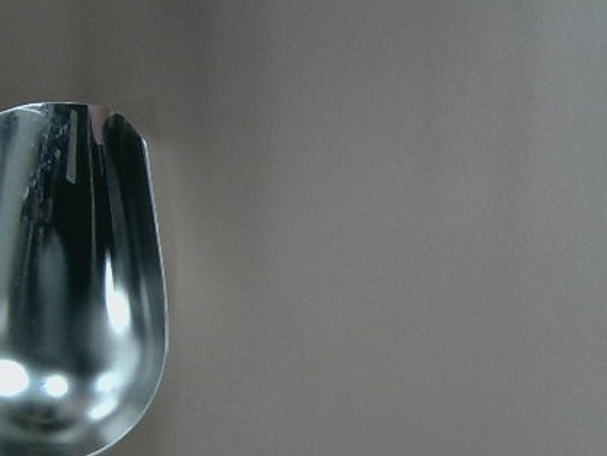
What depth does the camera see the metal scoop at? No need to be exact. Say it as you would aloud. two hundred seventy-four millimetres
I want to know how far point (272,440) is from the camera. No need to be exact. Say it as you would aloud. three hundred twenty millimetres
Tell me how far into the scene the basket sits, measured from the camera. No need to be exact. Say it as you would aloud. not in the image
